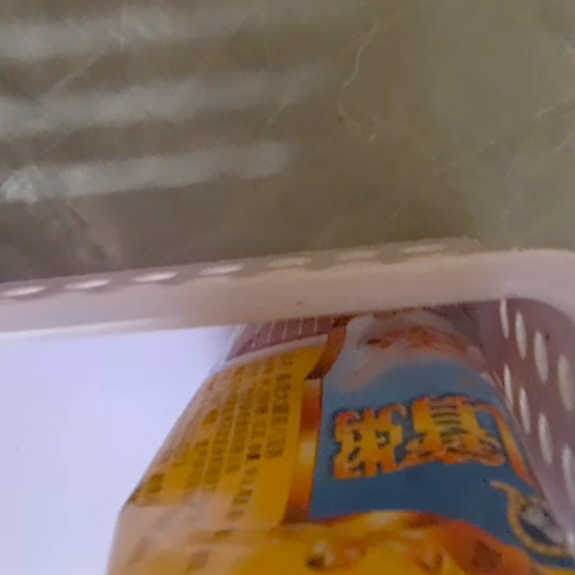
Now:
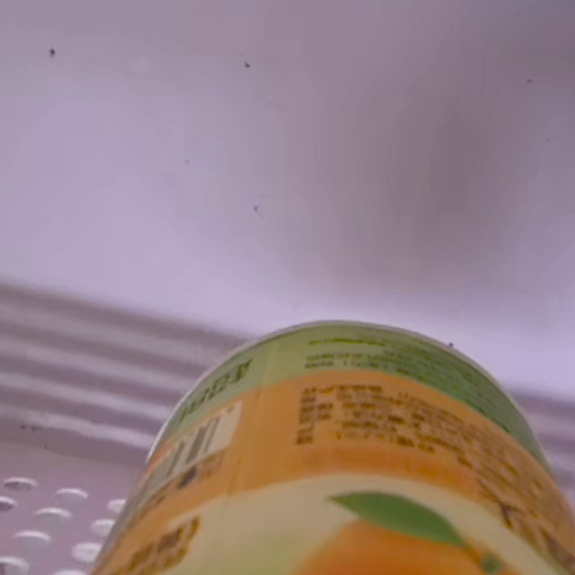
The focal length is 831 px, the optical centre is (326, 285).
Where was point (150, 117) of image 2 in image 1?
out of view
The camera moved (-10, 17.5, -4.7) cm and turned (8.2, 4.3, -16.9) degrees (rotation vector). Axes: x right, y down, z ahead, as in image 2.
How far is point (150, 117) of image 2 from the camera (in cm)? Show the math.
Same point in image 1: out of view, so can't triangulate
Depth by eye: about 25.2 cm
